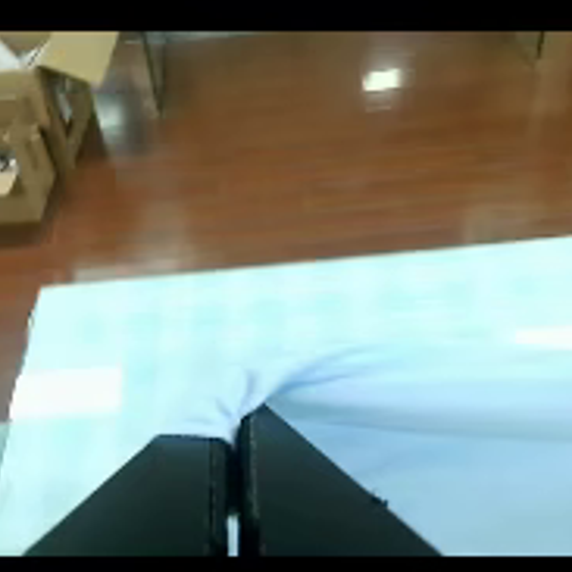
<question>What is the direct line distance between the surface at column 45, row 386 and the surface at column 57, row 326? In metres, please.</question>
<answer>Somewhere around 0.096 m.</answer>
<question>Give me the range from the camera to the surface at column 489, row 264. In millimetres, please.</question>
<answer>Looks like 960 mm.</answer>
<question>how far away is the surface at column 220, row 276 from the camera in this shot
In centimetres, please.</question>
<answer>That's 98.6 cm.</answer>
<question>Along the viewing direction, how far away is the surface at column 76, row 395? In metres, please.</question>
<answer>The surface at column 76, row 395 sits about 0.876 m away.</answer>
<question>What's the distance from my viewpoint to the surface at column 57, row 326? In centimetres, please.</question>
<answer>Approximately 95.7 cm.</answer>
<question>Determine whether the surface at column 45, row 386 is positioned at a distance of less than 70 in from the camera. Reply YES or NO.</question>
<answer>YES</answer>
